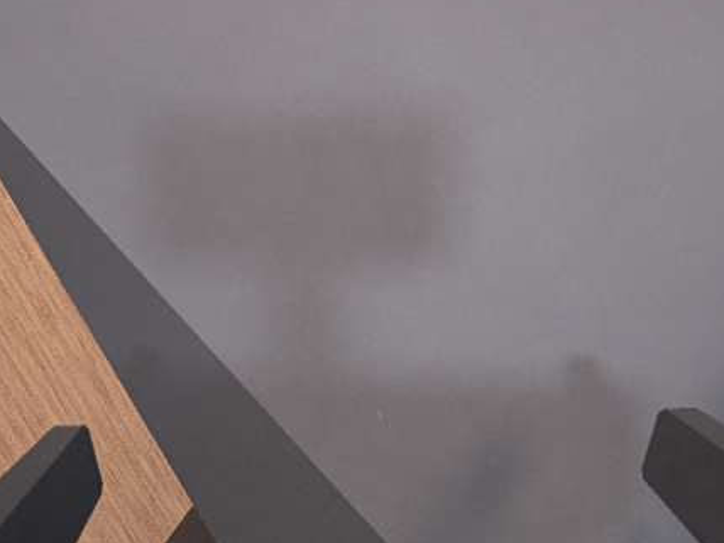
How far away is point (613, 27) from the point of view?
0.117m

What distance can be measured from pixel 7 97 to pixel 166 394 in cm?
10.3

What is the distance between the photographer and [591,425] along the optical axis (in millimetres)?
126

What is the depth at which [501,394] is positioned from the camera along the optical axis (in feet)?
0.418

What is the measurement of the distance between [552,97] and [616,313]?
0.185ft

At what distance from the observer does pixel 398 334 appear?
0.420 feet

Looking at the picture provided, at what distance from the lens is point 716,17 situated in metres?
0.116

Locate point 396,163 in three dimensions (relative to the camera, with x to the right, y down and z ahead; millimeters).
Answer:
(8, -28, 124)

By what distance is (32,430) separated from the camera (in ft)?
3.886

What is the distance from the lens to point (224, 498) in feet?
0.453

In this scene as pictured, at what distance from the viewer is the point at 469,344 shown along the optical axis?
0.127 meters

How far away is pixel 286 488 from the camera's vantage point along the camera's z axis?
136mm

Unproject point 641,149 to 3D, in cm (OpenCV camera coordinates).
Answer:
(6.5, -2.8, 11.9)

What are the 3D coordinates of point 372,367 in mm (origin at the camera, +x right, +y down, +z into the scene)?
(2, 28, 130)
